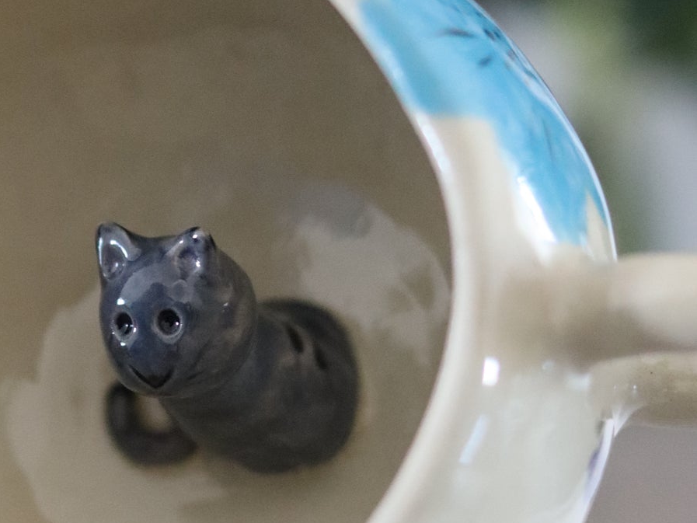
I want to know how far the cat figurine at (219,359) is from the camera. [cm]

20.5 cm

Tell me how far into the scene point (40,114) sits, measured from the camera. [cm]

24.0 cm

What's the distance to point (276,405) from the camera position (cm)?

22.1 cm

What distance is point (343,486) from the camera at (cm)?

23.0 cm

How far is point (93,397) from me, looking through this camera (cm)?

24.6 cm

